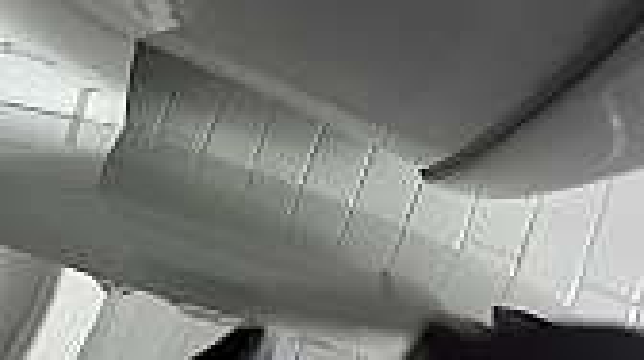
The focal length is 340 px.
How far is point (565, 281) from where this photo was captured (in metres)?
0.441

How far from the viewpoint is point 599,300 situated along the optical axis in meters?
0.442

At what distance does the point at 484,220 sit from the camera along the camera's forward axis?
0.438 m

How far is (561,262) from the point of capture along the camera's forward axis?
44.1 centimetres

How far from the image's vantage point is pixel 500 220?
0.439 metres

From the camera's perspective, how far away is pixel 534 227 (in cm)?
44.2

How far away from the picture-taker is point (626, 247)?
47.5cm

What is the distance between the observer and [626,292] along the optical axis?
19.07 inches
